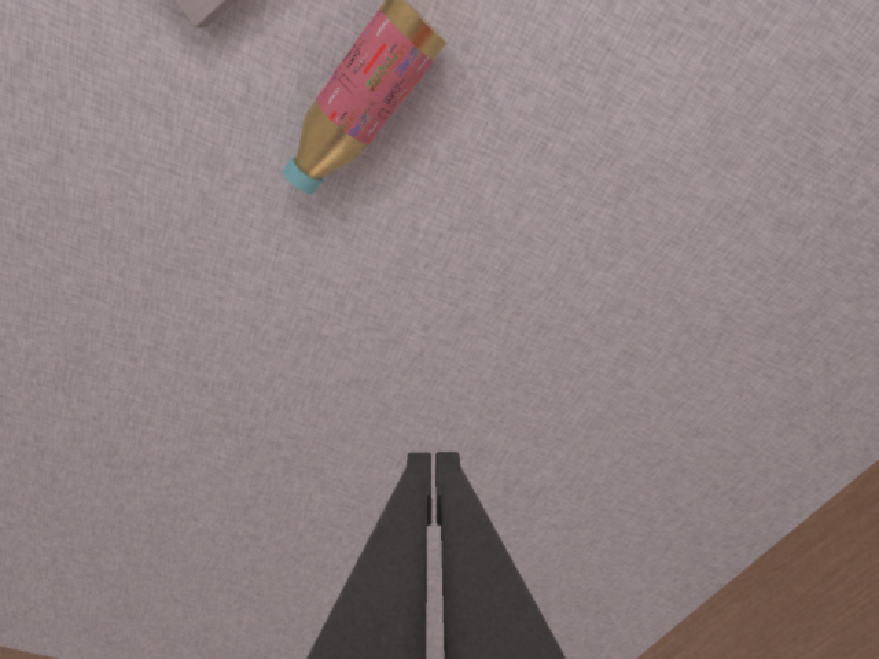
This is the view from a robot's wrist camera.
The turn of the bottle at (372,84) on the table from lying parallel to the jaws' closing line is 49 degrees.
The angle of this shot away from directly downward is 31 degrees.
